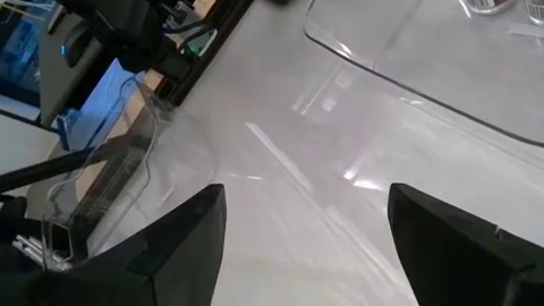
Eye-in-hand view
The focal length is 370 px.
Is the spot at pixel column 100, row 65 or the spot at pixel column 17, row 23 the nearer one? The spot at pixel column 100, row 65.
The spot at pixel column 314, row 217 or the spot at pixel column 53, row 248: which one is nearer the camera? The spot at pixel column 314, row 217.
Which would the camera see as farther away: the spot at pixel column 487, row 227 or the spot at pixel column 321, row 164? The spot at pixel column 321, row 164.
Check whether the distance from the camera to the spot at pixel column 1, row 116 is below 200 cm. No.
